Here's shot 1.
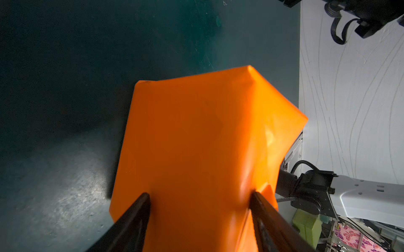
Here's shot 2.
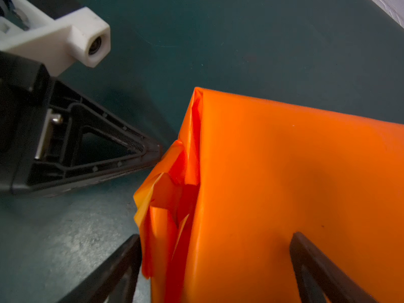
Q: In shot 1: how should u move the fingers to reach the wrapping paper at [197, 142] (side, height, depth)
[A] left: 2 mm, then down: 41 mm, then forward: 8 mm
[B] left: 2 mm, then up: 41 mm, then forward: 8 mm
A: B
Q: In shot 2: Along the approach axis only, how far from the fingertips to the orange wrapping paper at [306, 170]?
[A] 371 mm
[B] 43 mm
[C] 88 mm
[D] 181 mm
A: B
